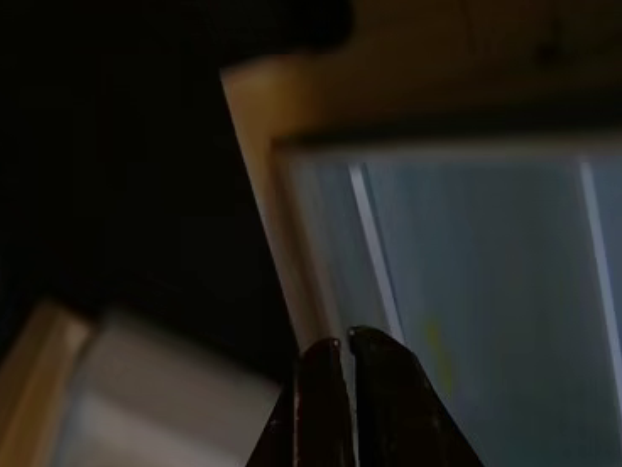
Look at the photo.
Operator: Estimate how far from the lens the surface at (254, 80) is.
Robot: 36.6 inches
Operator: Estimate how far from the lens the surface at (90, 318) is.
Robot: 35.6 inches
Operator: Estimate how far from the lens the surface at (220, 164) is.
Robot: 36.4 inches
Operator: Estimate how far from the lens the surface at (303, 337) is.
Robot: 38.4 inches
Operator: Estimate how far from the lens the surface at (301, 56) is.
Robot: 37.0 inches
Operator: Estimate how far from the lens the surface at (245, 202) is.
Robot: 36.9 inches
